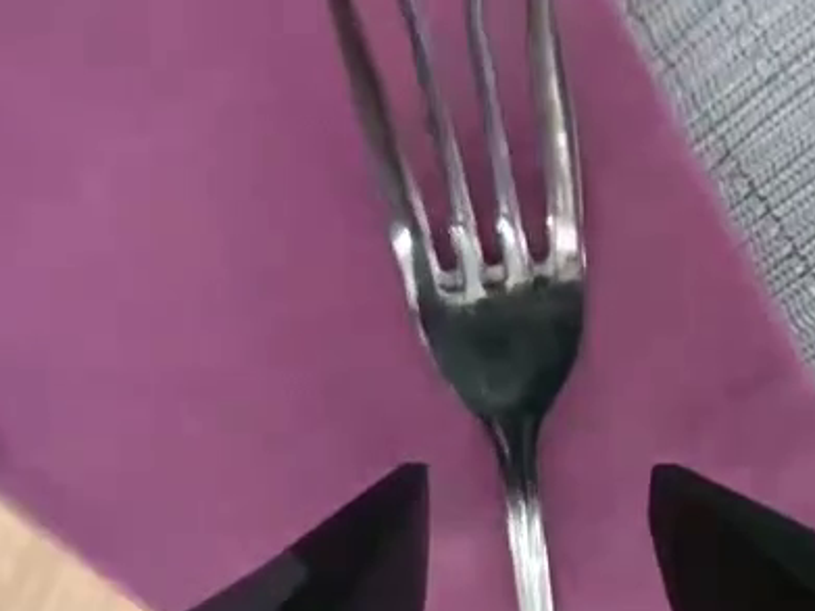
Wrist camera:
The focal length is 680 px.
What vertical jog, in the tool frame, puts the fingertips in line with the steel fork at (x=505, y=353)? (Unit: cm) up: 2.2 cm
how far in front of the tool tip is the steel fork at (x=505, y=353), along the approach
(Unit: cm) about 0.9 cm
